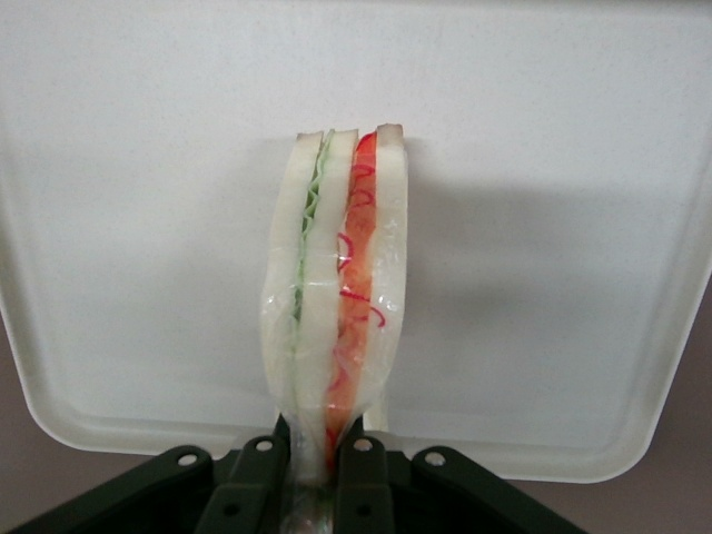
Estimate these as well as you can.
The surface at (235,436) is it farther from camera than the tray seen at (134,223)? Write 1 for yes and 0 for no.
1
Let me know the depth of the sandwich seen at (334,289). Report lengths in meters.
0.134m
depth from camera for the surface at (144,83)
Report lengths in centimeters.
20.8cm
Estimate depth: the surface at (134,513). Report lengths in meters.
0.092m
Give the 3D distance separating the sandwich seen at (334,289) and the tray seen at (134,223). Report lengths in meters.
0.155m
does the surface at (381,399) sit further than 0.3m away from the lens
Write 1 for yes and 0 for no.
0
